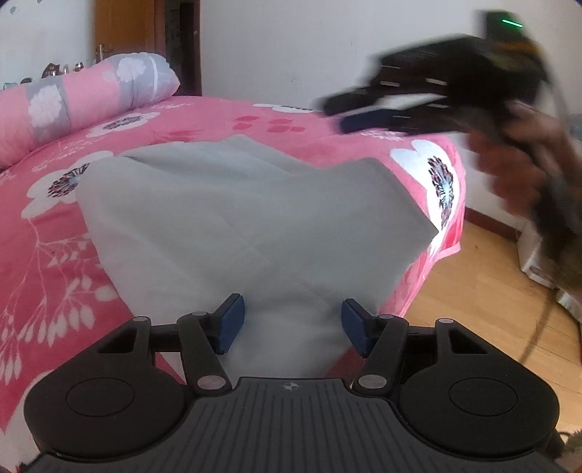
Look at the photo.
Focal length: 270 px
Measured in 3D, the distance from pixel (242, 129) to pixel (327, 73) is 105 cm.
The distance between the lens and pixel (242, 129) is 51 cm.
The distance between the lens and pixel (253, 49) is 142 cm.
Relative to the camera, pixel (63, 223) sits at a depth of 24 cm.
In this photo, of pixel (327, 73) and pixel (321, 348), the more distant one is pixel (327, 73).
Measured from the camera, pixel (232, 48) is 150 cm away.
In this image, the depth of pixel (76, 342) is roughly 13 cm.
